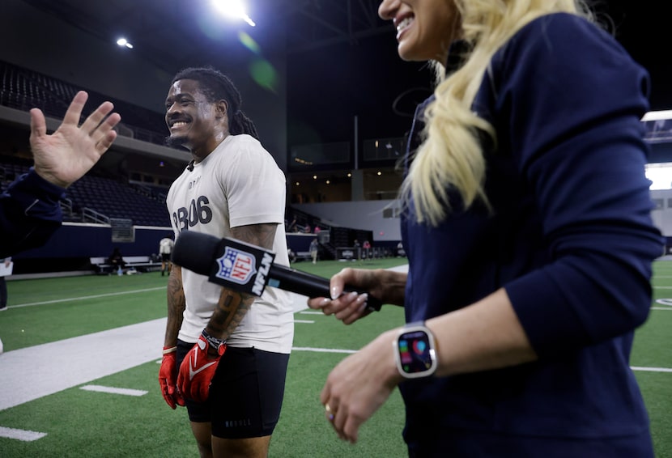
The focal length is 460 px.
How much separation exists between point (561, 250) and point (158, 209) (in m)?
24.8

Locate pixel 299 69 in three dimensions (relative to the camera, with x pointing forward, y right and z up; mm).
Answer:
(31297, -2513, 10855)

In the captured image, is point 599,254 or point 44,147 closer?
point 599,254

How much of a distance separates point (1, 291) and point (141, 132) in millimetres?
18199

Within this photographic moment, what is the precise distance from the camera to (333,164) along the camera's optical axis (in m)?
35.5

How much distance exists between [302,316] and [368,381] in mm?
6765

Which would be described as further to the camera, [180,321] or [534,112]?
[180,321]

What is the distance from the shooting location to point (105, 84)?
2431 centimetres

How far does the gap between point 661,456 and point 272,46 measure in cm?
2859

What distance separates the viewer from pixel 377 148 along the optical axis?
34.1 meters

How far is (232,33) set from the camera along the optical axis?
25.6 metres

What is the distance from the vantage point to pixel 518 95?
741 millimetres

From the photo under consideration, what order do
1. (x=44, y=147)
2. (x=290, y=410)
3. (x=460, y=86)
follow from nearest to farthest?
(x=460, y=86)
(x=44, y=147)
(x=290, y=410)

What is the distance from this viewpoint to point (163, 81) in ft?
90.6

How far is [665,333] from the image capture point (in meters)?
5.87

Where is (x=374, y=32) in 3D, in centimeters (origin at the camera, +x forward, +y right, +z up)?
(2723, 228, 1166)

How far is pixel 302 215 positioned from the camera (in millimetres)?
34938

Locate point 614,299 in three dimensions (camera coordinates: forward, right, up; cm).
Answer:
(65, 39, -10)

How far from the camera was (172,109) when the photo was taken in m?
2.30

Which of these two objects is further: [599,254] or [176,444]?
[176,444]

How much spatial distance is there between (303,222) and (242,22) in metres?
14.5

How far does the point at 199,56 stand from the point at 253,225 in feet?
91.7

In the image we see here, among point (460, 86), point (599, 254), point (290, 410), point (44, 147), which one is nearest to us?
point (599, 254)
